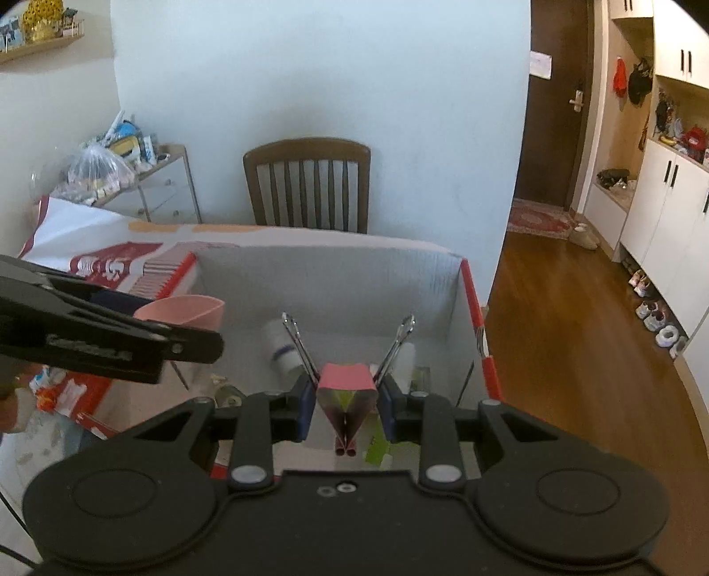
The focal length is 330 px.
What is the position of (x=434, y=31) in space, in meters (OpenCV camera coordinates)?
(0.277, -0.861, 0.756)

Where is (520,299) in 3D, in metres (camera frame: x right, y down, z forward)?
(0.927, -0.020, 1.593)

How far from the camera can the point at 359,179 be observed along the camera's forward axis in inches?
43.50

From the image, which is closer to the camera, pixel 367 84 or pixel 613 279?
pixel 367 84

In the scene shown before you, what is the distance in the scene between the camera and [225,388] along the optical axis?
0.983ft

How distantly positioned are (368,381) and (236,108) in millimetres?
1256

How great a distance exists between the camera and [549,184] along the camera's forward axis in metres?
2.331

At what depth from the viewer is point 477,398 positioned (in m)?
0.215

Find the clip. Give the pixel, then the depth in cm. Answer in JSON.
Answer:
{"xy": [347, 377], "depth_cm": 12.6}

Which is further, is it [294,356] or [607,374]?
[607,374]

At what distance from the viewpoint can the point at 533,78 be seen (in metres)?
1.806

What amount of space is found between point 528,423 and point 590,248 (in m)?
2.647

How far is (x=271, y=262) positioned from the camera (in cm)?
32.7

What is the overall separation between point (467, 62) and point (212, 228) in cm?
92.5

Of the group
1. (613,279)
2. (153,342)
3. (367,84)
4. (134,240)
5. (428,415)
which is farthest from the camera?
(613,279)

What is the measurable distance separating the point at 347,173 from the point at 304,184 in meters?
0.171

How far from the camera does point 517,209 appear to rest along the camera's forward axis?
7.718 ft

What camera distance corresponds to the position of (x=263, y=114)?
1.038 metres
